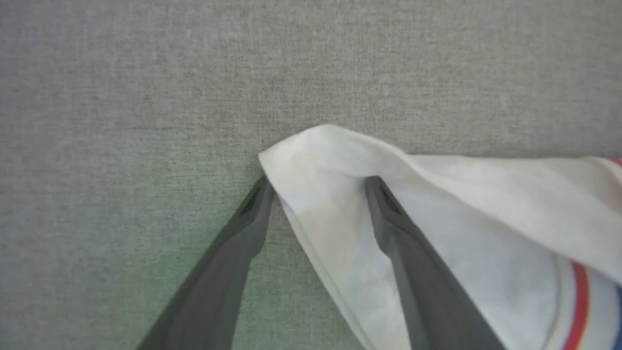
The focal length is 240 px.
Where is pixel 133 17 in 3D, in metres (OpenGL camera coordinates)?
(-0.069, 0.058, -0.091)

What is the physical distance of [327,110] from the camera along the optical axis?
99 millimetres

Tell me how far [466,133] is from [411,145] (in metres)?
0.026

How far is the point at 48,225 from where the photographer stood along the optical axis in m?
0.094

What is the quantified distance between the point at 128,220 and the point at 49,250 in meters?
0.037

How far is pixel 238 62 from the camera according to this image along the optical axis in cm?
9.6

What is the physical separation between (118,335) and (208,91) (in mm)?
114

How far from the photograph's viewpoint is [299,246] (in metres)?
0.102

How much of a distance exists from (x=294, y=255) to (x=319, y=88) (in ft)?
0.237

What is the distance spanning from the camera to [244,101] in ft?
0.320

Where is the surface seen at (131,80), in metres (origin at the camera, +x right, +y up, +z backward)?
(-0.071, 0.034, -0.094)

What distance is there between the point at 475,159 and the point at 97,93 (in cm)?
15.9

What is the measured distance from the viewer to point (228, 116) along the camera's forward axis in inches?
3.86

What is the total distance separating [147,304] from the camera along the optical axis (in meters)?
0.100

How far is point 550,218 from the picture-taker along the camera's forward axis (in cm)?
10.3

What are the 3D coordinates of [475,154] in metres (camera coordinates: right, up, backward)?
(0.074, 0.005, -0.105)

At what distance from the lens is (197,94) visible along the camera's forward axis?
9.7 centimetres

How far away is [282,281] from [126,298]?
0.067 meters
